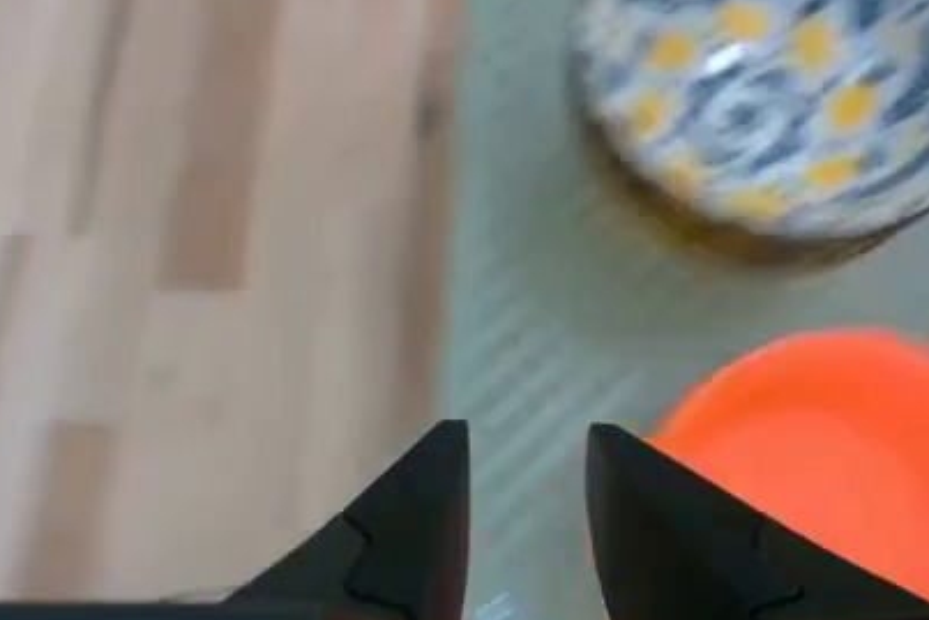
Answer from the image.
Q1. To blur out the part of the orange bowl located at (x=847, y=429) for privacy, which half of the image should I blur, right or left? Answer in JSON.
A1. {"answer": "right"}

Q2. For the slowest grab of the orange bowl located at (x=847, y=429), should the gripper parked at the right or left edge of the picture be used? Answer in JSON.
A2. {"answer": "left"}

